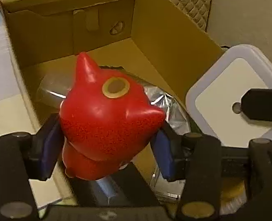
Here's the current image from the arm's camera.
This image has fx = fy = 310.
Is the red cat figurine at column 109, row 114 more in the foreground than the open cardboard box at column 158, row 27?
Yep.

Tell me how far into the scene the spot at pixel column 20, row 110 sits, measured from the camera. Use mm. Roughly is fine.
410 millimeters.

What distance is there between the open cardboard box at column 158, row 27 and the spot at pixel column 97, row 34 in mm? Roughly is fine.
104 millimeters.

